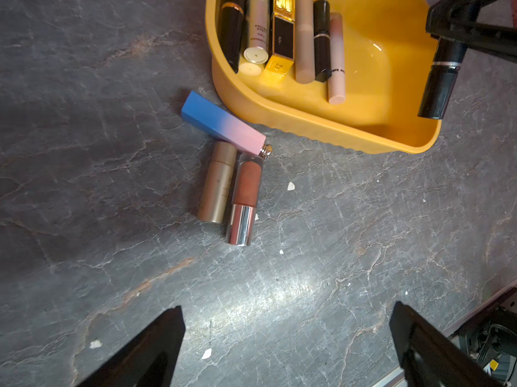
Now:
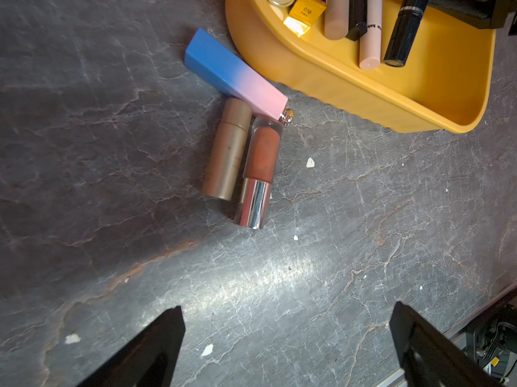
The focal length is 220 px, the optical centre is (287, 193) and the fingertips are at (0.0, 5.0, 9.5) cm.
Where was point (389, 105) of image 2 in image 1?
[349, 136]
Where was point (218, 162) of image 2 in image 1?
[209, 193]
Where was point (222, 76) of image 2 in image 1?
[210, 125]
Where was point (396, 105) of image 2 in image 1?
[354, 136]
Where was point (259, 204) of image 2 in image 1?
[245, 225]
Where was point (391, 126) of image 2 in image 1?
[361, 149]
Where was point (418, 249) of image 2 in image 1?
[400, 256]
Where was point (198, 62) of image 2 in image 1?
[191, 117]
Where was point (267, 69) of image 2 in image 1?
[247, 115]
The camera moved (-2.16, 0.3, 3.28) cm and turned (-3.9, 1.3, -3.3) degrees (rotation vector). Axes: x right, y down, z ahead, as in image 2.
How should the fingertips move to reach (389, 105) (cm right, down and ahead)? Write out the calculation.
Same point in image 1: (349, 136)
Lens distortion: small
Without the rotation = (349, 136) rotated by (3.9, -1.3, 3.3) degrees = (348, 124)
Parallax in x = 348 - 389 = -41 px
Pixels from centre = 348 - 287 = 61 px
Depth = (focal length × move right - pixels from centre × move ahead) / parallax = (220 × (-2.16) - 61 × 3.28) / (-41) = (-475.2 - 200.08) / (-41) = -675.28 / (-41) = 16.5 cm
Right of the camera ≈ 7.6 cm
Down from the camera ≈ -6.2 cm
From the fingertips = (right, down, depth) - fingertips = (7.6, -6.2, 16.5) - (0.0, 5.0, 9.5) = (7.6, -11.2, 7.0) cm
Would closing now pinch that exact spot? no
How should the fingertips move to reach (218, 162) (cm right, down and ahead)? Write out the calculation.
Same point in image 1: (209, 193)
Lens distortion: small
Without the rotation = (209, 193) rotated by (3.9, -1.3, 3.3) degrees = (204, 173)
Parallax in x = 204 - 218 = -14 px
Pixels from centre = 204 - 287 = -83 px
Depth = (focal length × move right - pixels from centre × move ahead) / parallax = (220 × (-2.16) - (-83) × 3.28) / (-14) = (-475.2 - (-272.24)) / (-14) = -202.96 / (-14) = 14.5 cm
Right of the camera ≈ -4.6 cm
Down from the camera ≈ -1.9 cm
From the fingertips = (right, down, depth) - fingertips = (-4.6, -1.9, 14.5) - (0.0, 5.0, 9.5) = (-4.6, -6.9, 5.0) cm
Would closing now pinch that exact spot? no
